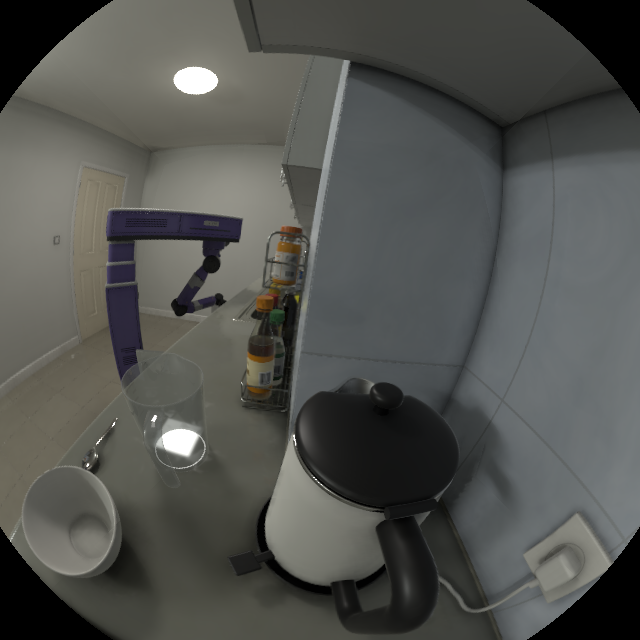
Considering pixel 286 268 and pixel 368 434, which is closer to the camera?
pixel 368 434

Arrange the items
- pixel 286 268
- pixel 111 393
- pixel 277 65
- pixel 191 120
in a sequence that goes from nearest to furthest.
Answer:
1. pixel 286 268
2. pixel 277 65
3. pixel 111 393
4. pixel 191 120

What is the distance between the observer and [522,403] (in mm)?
178

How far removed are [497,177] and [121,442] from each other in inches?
28.34

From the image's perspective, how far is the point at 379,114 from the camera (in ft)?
0.61

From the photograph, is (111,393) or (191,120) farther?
(191,120)

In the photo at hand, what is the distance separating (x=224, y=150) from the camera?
2264 mm

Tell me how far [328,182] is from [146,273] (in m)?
3.61

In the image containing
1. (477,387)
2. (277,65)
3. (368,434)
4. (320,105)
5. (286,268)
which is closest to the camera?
(368,434)

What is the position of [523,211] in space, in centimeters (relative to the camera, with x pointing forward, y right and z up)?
(18.8, 26.1, 13.9)

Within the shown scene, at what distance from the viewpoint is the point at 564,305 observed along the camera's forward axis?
13.8 cm

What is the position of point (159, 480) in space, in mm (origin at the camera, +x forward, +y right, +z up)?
(218, -234, -234)

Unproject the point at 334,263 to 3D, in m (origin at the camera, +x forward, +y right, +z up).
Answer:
(0.243, 0.016, 0.061)

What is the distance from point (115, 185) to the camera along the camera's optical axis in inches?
67.04

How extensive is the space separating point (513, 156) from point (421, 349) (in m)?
0.32

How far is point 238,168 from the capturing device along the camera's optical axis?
2373 millimetres

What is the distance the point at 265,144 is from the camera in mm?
2282

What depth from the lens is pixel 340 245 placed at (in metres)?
0.24

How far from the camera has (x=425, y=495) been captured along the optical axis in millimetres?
87

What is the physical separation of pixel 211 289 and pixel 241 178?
5.003ft

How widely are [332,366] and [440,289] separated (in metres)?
0.17

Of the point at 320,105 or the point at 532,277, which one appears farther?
the point at 320,105

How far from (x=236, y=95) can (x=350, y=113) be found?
6.805ft
